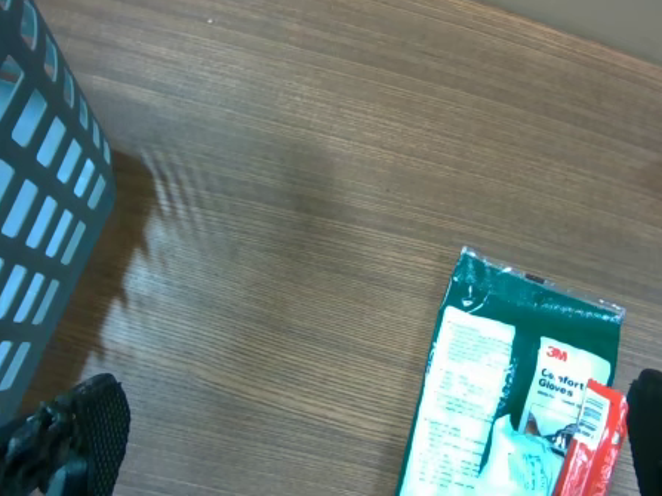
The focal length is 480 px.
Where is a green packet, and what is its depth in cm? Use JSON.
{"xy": [527, 335], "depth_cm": 34.4}
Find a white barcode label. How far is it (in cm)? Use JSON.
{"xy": [593, 416], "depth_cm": 33.5}
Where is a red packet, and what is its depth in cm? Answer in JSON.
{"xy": [593, 449], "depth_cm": 32.8}
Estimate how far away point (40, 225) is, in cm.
24.1
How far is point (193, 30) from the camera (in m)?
0.394
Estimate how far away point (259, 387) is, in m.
0.322
